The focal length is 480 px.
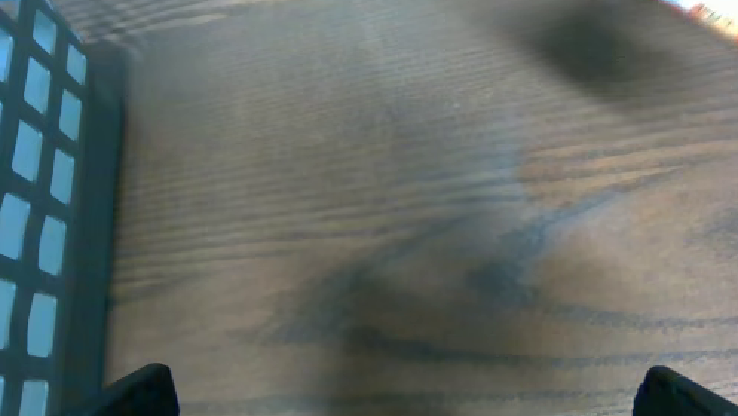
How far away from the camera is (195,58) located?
0.32 m

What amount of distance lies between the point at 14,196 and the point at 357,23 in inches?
8.01

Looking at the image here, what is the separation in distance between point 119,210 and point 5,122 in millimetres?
93

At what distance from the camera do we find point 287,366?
23.4 cm

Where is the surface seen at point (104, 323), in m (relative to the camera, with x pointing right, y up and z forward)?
(-0.139, -0.061, 0.262)

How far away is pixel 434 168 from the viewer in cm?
25.6

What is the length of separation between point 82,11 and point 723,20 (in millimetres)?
399

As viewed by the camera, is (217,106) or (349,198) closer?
(349,198)

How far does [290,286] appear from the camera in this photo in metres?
0.25

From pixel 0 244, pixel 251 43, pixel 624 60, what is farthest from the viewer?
pixel 251 43

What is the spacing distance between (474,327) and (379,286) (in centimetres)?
5.0

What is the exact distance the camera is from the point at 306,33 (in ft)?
1.02

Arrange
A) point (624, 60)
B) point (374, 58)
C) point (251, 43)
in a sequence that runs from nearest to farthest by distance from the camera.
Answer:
1. point (624, 60)
2. point (374, 58)
3. point (251, 43)

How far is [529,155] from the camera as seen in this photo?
0.25 meters

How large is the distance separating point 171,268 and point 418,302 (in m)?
0.14

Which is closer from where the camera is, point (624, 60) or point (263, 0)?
point (624, 60)

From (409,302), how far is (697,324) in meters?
0.13

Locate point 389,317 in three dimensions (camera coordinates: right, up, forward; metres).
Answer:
(0.010, -0.053, 0.232)

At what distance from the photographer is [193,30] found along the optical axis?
0.33 metres

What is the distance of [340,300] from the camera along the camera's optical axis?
0.24m

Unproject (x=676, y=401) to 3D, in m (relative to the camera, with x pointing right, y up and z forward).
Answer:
(0.051, -0.032, 0.075)

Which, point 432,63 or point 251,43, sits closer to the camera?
point 432,63

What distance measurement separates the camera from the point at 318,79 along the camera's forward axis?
29.6 centimetres
